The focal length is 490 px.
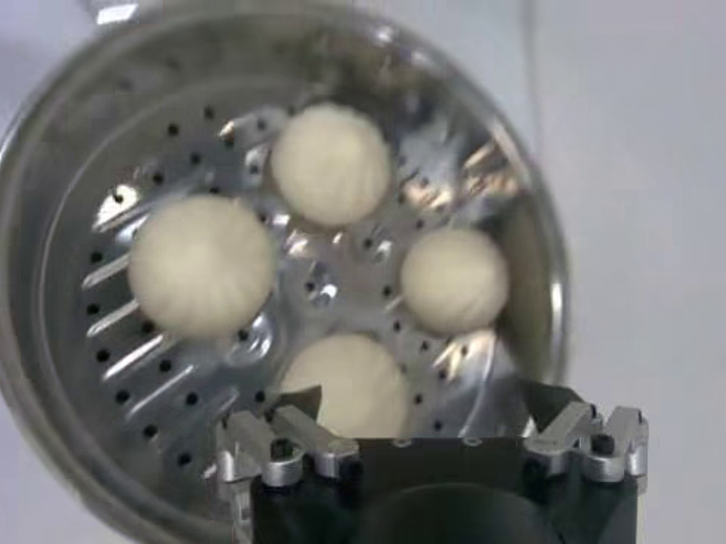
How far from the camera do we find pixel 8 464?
0.362 metres

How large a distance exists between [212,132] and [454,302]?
0.188m

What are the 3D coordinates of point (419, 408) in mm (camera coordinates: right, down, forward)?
(37, 90, 318)

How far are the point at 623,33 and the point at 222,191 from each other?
0.493 metres

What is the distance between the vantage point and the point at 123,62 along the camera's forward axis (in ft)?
0.807

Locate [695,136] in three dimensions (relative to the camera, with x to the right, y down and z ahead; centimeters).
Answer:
(32.2, -13.1, 44.5)

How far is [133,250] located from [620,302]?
46.7cm

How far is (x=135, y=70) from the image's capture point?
0.854ft

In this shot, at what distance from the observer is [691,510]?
1.329ft

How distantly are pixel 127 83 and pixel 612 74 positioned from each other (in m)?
0.509

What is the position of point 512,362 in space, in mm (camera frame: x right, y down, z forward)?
(103, 62, 326)

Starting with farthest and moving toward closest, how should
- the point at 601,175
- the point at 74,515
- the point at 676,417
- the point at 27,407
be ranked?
the point at 601,175 → the point at 676,417 → the point at 74,515 → the point at 27,407

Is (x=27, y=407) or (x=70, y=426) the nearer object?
(x=27, y=407)

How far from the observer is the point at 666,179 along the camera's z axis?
47.0cm

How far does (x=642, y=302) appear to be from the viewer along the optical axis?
18.93 inches

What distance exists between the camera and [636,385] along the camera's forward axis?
0.468 metres

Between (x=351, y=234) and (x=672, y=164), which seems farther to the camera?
(x=672, y=164)

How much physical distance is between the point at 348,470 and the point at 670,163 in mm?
477

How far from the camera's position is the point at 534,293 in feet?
1.061

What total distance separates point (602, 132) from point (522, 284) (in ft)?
1.061

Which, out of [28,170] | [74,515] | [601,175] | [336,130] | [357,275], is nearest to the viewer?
[28,170]

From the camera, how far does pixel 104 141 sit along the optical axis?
0.932 feet
